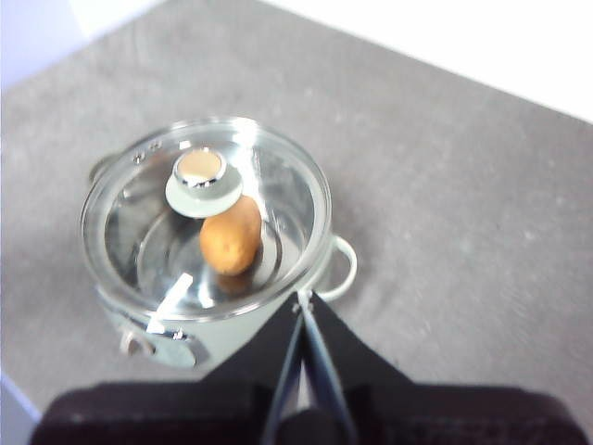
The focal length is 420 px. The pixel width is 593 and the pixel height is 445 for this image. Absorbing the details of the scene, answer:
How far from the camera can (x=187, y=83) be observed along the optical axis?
0.74 meters

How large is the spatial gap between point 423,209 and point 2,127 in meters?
0.67

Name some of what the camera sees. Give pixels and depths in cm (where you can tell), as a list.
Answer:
- knob (202, 179): 35.6 cm
- pot (177, 338): 35.7 cm
- lid (206, 218)
- potato (230, 235): 42.8 cm

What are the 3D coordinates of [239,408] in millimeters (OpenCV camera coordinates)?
(-8, 24, 54)

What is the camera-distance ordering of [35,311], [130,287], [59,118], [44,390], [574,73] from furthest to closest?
[59,118] > [574,73] > [35,311] > [44,390] > [130,287]

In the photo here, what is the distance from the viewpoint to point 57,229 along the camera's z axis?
1.823ft

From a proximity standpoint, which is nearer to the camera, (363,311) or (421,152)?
(363,311)

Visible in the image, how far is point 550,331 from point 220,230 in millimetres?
384

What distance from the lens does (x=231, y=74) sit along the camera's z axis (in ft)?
2.48

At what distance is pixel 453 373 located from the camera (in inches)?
17.65

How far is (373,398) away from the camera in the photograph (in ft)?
0.18

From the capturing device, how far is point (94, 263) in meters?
0.38

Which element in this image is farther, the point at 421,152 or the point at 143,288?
the point at 421,152

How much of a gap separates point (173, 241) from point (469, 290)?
0.36 metres

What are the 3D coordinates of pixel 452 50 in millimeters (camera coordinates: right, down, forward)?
(259, -297, 731)

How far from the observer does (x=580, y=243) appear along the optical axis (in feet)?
1.78

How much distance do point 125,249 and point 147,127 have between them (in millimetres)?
294

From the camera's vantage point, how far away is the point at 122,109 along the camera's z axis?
69.9cm
